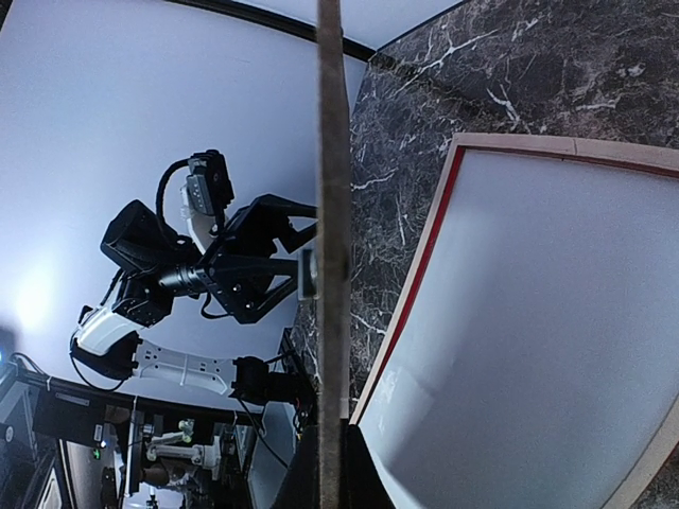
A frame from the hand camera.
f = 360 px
In this image, the depth of the spot at 207,348 is roughly 33 in.
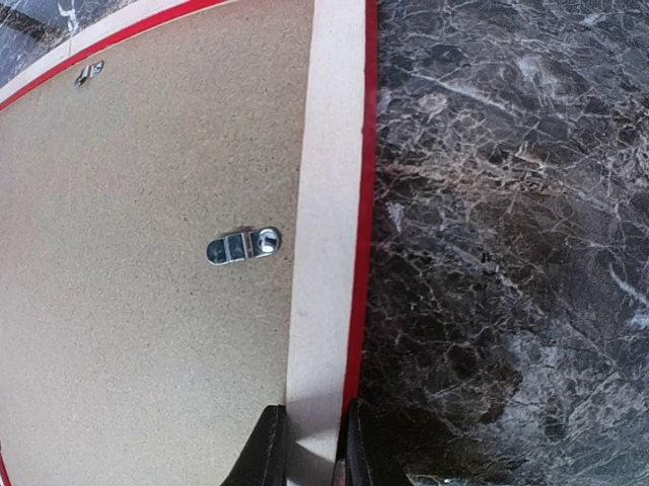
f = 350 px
In this image, the depth of the spot at 557,465 is roughly 3 in.
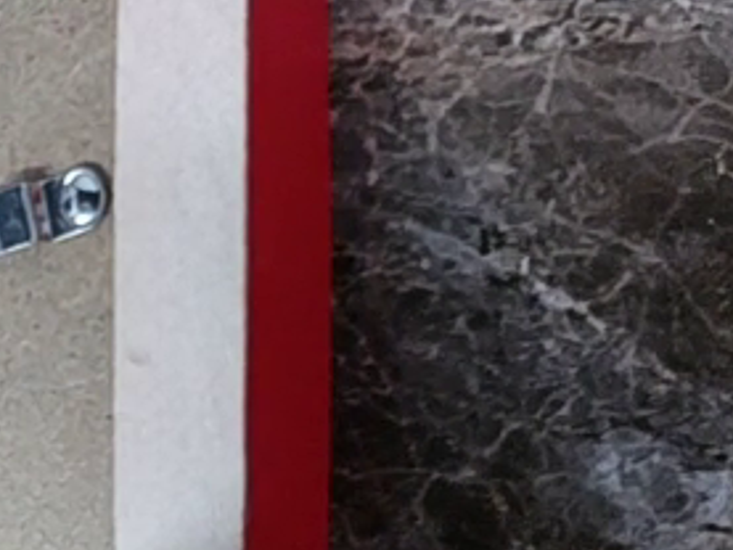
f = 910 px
In this image, the depth of the spot at 231,501 is roughly 3 in.
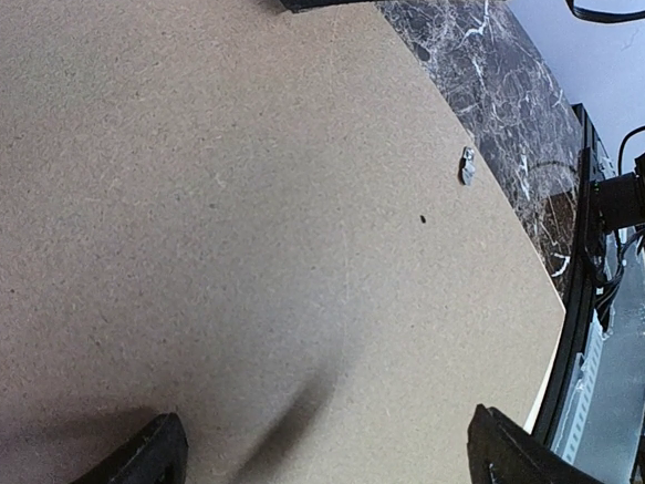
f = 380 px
In this image, the depth of the spot at 115,346 is roughly 4 in.
